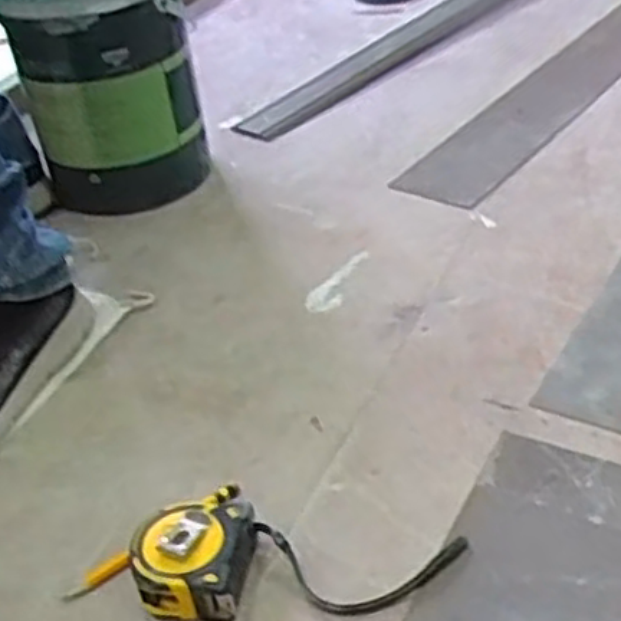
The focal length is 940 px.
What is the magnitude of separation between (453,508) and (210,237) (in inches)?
14.78

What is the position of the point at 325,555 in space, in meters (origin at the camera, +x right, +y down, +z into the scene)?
(0.009, 0.147, 0.561)

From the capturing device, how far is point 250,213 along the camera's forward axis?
0.865 m

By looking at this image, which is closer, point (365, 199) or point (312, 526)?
point (312, 526)

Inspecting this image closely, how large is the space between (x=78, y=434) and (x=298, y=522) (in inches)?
7.04

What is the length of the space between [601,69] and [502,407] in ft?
1.866

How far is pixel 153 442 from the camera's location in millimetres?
650

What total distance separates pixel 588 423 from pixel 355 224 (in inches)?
12.12

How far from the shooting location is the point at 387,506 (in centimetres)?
59.2

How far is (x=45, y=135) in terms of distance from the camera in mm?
847

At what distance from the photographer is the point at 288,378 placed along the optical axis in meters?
0.691

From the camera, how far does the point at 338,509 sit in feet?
1.933

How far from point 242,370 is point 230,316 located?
6.5 cm

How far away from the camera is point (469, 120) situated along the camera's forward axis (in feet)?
3.251

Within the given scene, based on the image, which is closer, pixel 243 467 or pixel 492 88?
pixel 243 467

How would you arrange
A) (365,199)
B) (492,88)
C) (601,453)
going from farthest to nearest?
(492,88) → (365,199) → (601,453)

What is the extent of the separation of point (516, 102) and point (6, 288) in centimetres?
59.9

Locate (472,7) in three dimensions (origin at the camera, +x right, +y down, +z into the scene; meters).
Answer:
(0.210, -0.393, 1.232)

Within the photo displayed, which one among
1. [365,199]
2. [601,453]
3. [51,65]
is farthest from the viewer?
[365,199]

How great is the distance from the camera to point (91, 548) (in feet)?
1.899

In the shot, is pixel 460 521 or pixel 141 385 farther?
pixel 141 385

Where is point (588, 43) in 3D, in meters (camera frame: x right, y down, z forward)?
(0.330, -0.316, 1.119)

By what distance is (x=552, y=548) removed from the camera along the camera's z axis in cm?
54.9
